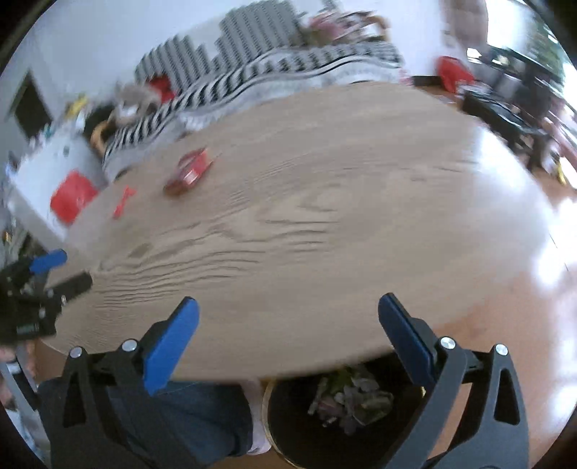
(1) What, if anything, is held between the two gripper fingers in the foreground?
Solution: Nothing; the gripper is empty.
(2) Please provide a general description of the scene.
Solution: The view shows a light wooden table in an indoor room, with a couple of small reddish items lying on its surface. Behind it is a piece of furniture draped with black-and-white striped fabric, and a dark round bin containing crumpled waste stands on the floor in the foreground. Black gripper fingers with blue parts are visible along the lower edge of the view.
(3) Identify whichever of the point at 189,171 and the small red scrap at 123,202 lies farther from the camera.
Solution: small red scrap
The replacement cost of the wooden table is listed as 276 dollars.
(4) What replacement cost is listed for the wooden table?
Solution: 276 dollars
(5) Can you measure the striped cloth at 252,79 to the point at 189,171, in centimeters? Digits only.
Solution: 71.7
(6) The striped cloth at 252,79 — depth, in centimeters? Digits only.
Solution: 74.4
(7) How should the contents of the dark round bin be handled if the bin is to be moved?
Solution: Keep the bin upright to avoid spilling them.
